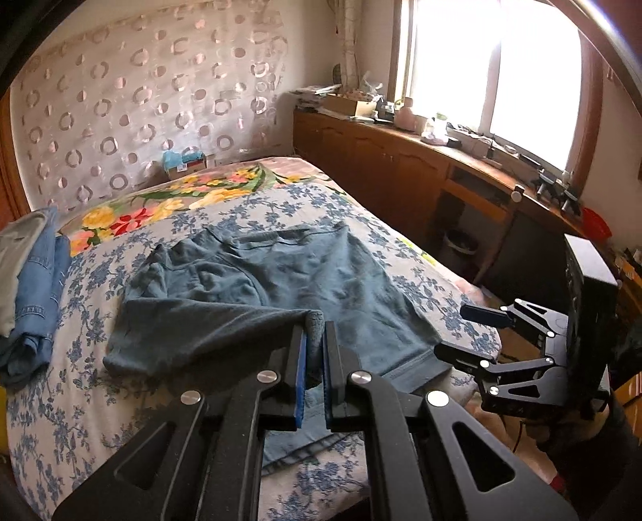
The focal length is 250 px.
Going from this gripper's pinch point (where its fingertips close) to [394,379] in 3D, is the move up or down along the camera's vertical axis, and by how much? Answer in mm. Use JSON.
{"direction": "down", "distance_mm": 63}

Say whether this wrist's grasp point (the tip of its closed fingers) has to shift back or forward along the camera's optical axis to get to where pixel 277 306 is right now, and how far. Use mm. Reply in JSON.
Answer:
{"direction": "forward", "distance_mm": 125}

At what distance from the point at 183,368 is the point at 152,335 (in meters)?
0.052

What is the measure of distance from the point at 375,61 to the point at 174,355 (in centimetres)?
210.3

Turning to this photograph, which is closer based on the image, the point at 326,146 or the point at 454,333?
the point at 454,333

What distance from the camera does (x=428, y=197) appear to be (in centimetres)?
121.3

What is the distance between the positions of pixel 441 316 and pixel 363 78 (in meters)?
1.943

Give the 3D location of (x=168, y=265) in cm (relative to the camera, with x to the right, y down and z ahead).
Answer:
(-18.9, -0.6, 28.4)

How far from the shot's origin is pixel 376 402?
0.211 feet

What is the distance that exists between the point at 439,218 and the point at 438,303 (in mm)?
1192

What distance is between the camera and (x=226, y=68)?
50.94 inches

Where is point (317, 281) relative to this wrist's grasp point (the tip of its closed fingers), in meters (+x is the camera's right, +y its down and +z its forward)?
(0.003, -0.022, 0.150)

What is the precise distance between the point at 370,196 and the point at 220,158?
47.32 inches

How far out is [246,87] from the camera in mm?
1471

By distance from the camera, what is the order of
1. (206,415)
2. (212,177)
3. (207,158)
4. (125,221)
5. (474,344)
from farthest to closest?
1. (207,158)
2. (212,177)
3. (125,221)
4. (474,344)
5. (206,415)

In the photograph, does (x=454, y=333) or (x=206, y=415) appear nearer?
(x=206, y=415)

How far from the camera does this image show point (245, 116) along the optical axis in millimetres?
1629

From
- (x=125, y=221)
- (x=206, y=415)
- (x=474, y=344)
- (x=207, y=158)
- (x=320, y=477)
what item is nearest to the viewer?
(x=206, y=415)

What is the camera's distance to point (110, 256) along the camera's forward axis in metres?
0.302

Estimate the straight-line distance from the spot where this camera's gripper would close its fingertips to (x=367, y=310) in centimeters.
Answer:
13.6

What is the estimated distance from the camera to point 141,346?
0.200 meters

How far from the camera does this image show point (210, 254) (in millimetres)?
307

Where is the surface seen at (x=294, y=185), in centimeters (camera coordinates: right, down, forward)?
(-4.1, -17.2, 49.0)

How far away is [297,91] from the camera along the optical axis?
1671 mm

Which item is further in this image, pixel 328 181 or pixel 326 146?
pixel 326 146

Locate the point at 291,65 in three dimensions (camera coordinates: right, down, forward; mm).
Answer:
(-183, -1660, 1511)

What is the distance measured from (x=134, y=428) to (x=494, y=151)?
5.510ft
